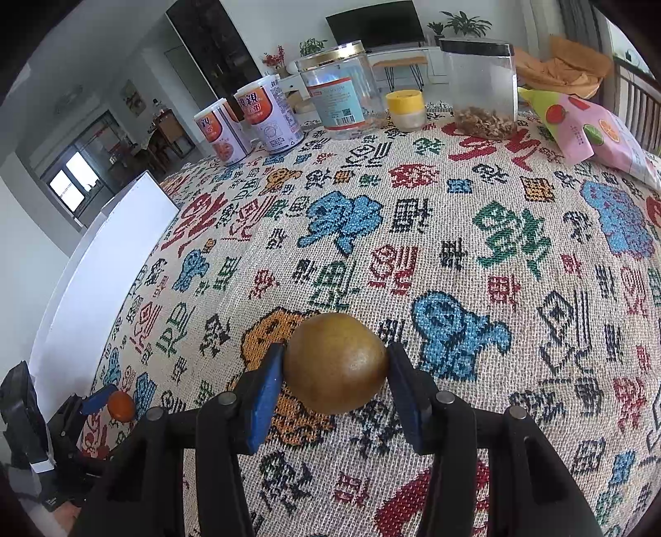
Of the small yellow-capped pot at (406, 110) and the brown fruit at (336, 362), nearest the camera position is the brown fruit.
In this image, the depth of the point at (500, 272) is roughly 13.1 centimetres.
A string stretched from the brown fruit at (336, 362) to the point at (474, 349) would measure 7.5 centimetres.
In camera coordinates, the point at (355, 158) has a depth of 25.1 centimetres.
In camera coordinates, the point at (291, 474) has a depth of 10.9 centimetres.
